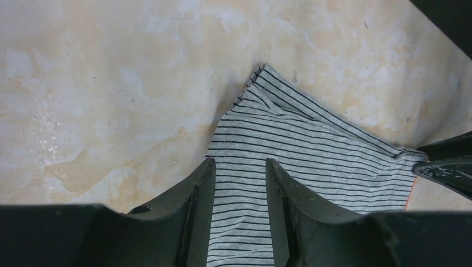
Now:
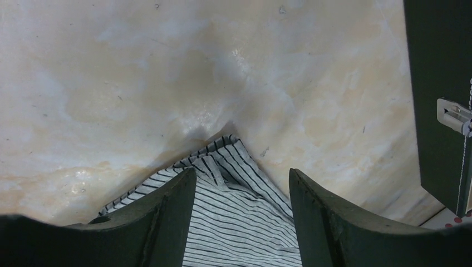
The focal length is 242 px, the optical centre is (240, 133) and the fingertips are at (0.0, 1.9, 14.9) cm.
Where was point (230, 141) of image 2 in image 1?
[260, 70]
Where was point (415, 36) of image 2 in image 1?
out of view
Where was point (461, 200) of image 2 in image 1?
out of view
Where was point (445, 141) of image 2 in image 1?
out of view
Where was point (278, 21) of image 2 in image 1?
out of view
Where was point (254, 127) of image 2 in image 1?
[274, 58]
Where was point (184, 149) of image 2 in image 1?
[231, 96]
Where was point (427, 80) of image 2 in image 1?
out of view
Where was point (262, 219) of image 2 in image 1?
[332, 146]
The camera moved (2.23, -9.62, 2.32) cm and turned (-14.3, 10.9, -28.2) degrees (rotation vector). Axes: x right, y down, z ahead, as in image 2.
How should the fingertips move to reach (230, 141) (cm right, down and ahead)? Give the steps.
Match in image 1: (260, 70)
Lens distortion: small
Corrected for the turn = (260, 70) rotated by (14.3, -10.9, 28.2) degrees = (261, 11)
Parallax in y = 11 - 141 = -130 px
Pixels from centre = 11 - 133 = -122 px
Depth = (focal length * move down - pixels from centre * move ahead) / parallax = (242 * (-9.62) - (-122) * 2.32) / (-130) = (-2328.04 - (-283.04)) / (-130) = -2045 / (-130) = 15.7 cm
Right of the camera = (x - centre x) * depth / focal length = (230 - 240) * 15.7 / 242 = -0.6 cm
Down from the camera = (y - centre y) * depth / focal length = (141 - 133) * 15.7 / 242 = 0.5 cm
From the fingertips = (right, down, depth) - fingertips = (-0.6, 0.5, 15.7) - (0.0, 1.9, 14.9) = (-0.6, -1.4, 0.8) cm
Is that point where the fingertips would close? no
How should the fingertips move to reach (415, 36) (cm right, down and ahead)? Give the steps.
Match in image 1: out of view, so can't triangulate
Depth ≈ 15.5 cm
Right of the camera ≈ 11.4 cm
Down from the camera ≈ -6.3 cm
From the fingertips = (right, down, depth) - fingertips = (11.4, -6.3, 15.5) - (0.0, 1.9, 14.9) = (11.4, -8.2, 0.6) cm
Is that point where the fingertips would close? no
